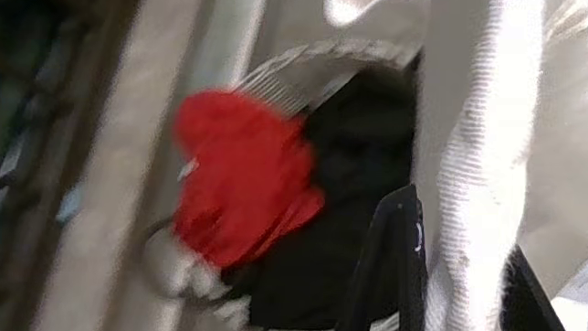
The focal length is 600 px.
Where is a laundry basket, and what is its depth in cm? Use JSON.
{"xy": [294, 81], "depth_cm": 72.1}
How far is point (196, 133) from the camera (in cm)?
64.9
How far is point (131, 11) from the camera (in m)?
0.807
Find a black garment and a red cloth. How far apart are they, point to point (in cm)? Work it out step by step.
Black garment: pixel (359, 127), depth ≈ 66.2 cm
Red cloth: pixel (249, 197), depth ≈ 64.1 cm
Gap across the image ≈ 14.2 cm
Depth gap = 66.2 - 64.1 = 2.1 cm
Total distance = √(gap across the image² + depth gap²) = √(14.2² + 2.1²) = 14.4 cm
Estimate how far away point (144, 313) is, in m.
0.848
